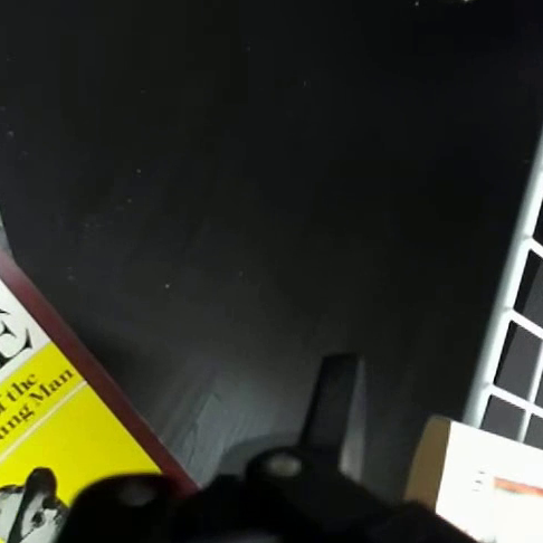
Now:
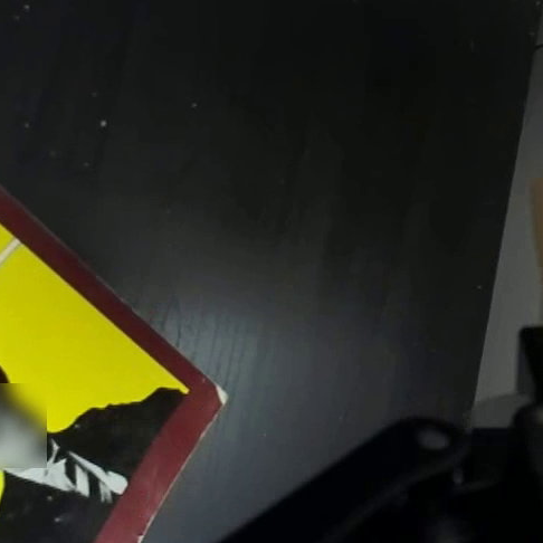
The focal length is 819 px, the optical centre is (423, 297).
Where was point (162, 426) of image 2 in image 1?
hidden
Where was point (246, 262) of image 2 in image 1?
[259, 396]
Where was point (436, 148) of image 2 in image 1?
[444, 310]
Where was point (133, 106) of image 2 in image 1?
[193, 273]
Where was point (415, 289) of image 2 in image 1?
[403, 429]
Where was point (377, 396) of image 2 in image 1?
hidden
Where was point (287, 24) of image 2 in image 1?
[330, 209]
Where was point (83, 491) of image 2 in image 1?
out of view
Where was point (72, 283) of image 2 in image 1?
[117, 415]
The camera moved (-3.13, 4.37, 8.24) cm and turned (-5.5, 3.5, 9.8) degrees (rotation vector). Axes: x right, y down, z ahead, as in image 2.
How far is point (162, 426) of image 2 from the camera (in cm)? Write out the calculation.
In image 1: hidden, so can't triangulate
Depth ≈ 28.5 cm
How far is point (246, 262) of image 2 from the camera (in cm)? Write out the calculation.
In image 1: (259, 396)
Lens distortion: small
With the camera's turn undone = (259, 396) rotated by (5.5, -3.5, -9.8) degrees = (221, 349)
Shift in y = 349 - 262 = 87 px
Pixels from centre = 349 - 297 = 52 px
Depth = (focal length × move down - pixels from centre × move ahead) / shift = (819 × 4.37 - 52 × 8.24) / 87 = (3579.03 - 428.48) / 87 = 3150.55 / 87 = 36.2 cm
